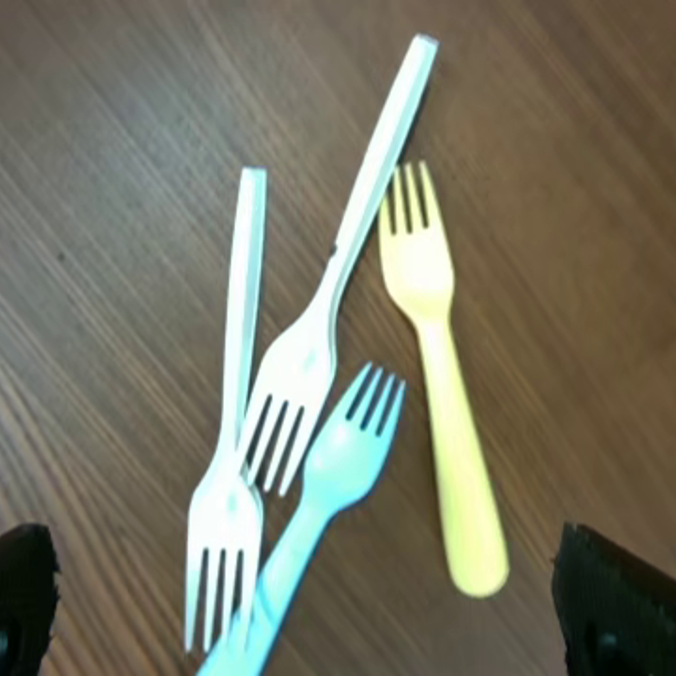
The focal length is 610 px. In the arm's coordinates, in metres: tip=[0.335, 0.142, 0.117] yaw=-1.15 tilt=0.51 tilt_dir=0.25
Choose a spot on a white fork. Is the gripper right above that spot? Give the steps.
White fork: pixel (226, 500)
Where the gripper would land: (271, 447)
Error right in the picture: about -0.016 m
Error up in the picture: about -0.019 m
Picture right, in the arm's axes = (cos(yaw), sin(yaw)) = (cos(-1.15), sin(-1.15)) = (0.408, -0.913)
Picture up, in the arm's axes = (-sin(yaw), cos(yaw)) = (0.913, 0.408)
Move = error right * picture right + error up * picture up = -0.016 * (0.408, -0.913) + (-0.019) * (0.913, 0.408) = (-0.024, 0.007) m
New position = tip + move = (0.335, 0.142) + (-0.024, 0.007) = (0.311, 0.149) m
Length of the move = sqrt((-0.024)^2 + 0.007^2) = 0.025 m
Lined up (within 0.02 m)? 0.025 >= 0.02, so no
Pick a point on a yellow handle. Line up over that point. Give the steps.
Yellow handle: pixel (477, 547)
Where the gripper would land: (271, 447)
Error right in the picture: about 0.077 m
Error up in the picture: about -0.037 m
Picture right, in the arm's axes = (cos(yaw), sin(yaw)) = (cos(-1.15), sin(-1.15)) = (0.408, -0.913)
Picture up, in the arm's axes = (-sin(yaw), cos(yaw)) = (0.913, 0.408)
Move = error right * picture right + error up * picture up = 0.077 * (0.408, -0.913) + (-0.037) * (0.913, 0.408) = (-0.002, -0.085) m
New position = tip + move = (0.335, 0.142) + (-0.002, -0.085) = (0.333, 0.057) m
Length of the move = sqrt((-0.002)^2 + (-0.085)^2) = 0.085 m
Lined up before the move (within 0.02 m)? 0.085 >= 0.02, so no
